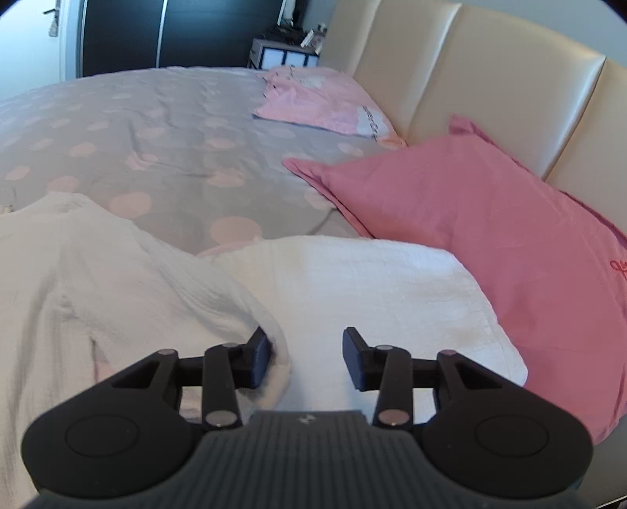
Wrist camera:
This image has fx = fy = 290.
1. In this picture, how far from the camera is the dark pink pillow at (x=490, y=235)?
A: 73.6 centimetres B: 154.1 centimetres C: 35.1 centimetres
C
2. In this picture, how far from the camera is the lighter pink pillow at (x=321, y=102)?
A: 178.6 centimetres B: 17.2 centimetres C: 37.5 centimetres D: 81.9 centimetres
D
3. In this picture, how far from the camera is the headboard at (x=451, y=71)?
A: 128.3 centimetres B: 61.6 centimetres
B
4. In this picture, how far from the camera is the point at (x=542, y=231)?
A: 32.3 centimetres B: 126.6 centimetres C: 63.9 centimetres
A
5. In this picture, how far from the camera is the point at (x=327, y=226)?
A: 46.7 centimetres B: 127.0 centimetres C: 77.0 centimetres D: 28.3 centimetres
A
